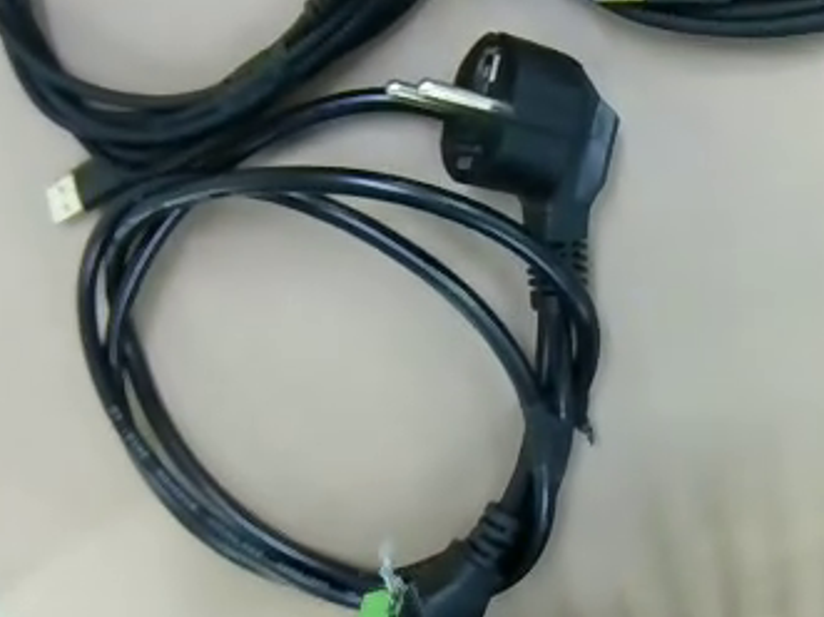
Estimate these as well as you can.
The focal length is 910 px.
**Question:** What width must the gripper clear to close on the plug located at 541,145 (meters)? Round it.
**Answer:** ~0.04 m

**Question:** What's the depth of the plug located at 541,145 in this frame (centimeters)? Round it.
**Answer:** ~20 cm

